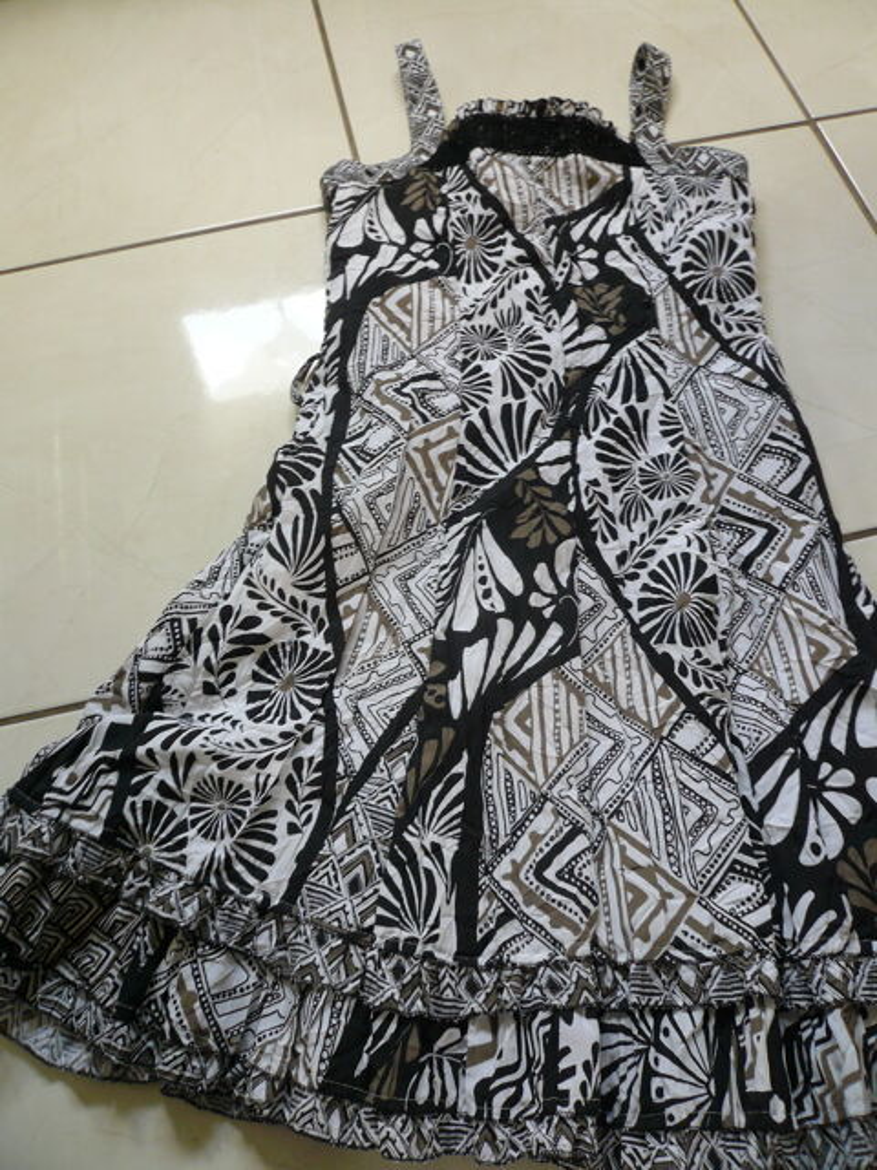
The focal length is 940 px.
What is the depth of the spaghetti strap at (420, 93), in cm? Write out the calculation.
Opposite edges: (410, 40), (426, 158)
True size ≈ 12.2 cm
Size in pixels = sqrt((426 - 410)^2 + (158 - 40)^2) = 119 px
Distance from the camera = focal length * true size / size in pixels = 940 * 12.2 / 119 = 96.4 cm
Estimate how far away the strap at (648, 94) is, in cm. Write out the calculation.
Opposite edges: (650, 44), (650, 141)
True size ≈ 9.8 cm
Size in pixels = 141 - 44 = 97 px
Distance from the camera = focal length * true size / size in pixels = 940 * 9.8 / 97 = 95.0 cm
